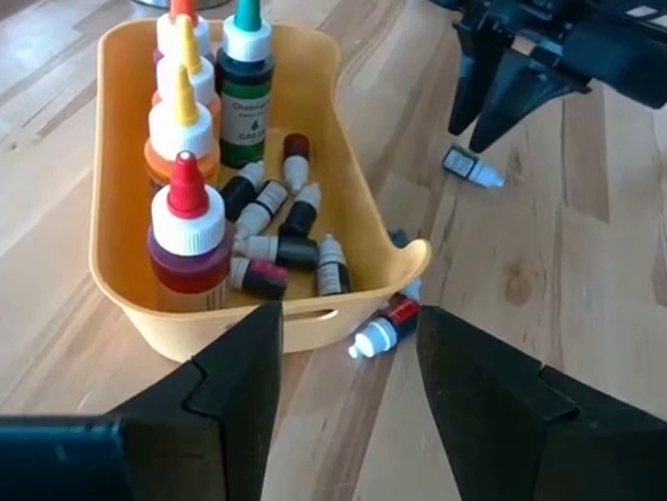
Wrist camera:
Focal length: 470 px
If the photo is revealed on screen with an upward wipe, which of the white cap at (245, 45) or the tiny vial at (331, 281) shows up first? The tiny vial
Treating the image as a 2D array with row 0 at the bottom, is the tiny vial at (331, 281) in a lower-numbered row than the white cap at (245, 45)? Yes
